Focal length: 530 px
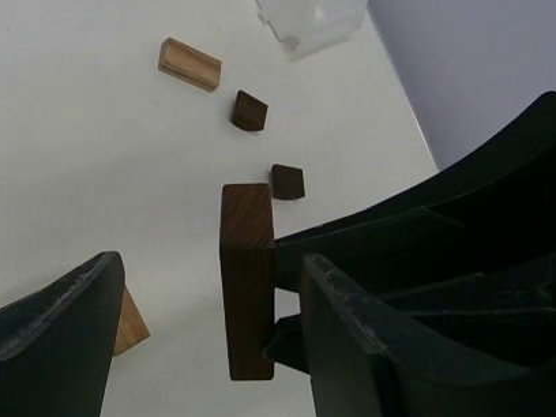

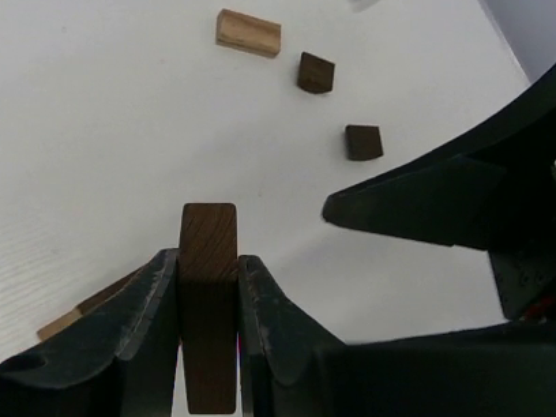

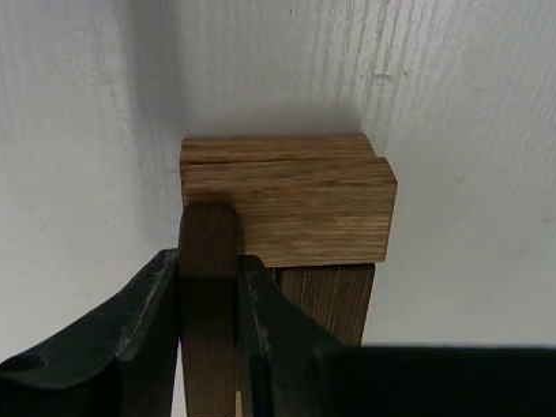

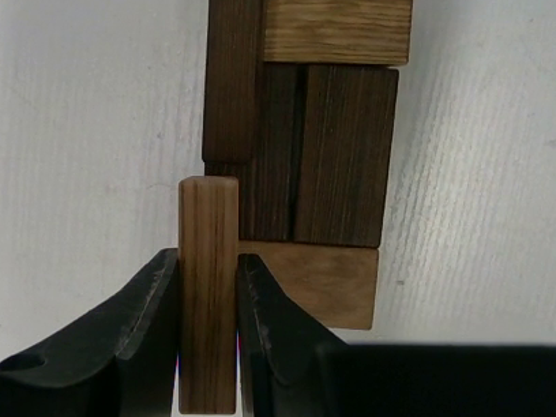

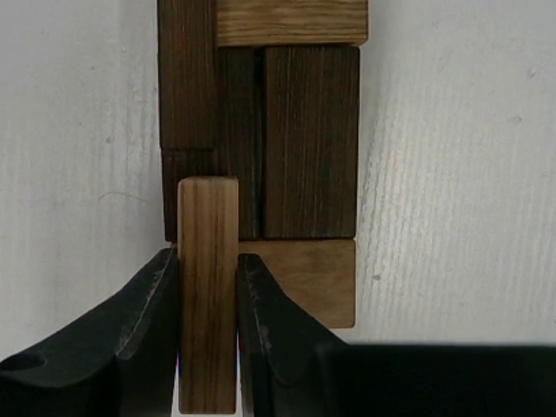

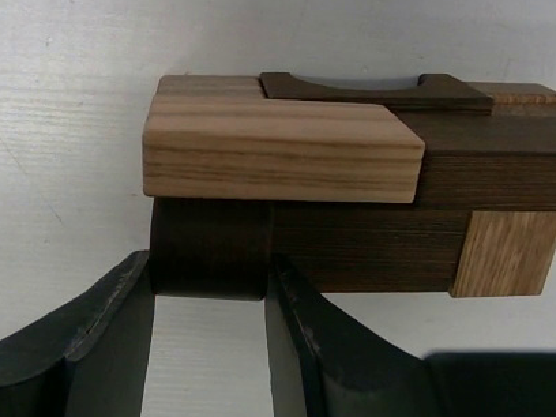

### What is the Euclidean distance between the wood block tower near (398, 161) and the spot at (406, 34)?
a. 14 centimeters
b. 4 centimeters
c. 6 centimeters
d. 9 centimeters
c

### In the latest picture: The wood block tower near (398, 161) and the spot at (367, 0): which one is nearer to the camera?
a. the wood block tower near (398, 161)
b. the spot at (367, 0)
a

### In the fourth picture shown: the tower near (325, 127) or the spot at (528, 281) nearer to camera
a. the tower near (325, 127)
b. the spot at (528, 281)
a

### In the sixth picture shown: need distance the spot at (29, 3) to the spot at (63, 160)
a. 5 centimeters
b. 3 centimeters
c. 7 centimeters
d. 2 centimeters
a

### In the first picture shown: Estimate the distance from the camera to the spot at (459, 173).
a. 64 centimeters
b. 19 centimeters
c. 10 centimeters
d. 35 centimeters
b

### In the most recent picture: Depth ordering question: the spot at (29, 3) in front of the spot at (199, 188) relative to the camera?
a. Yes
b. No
b

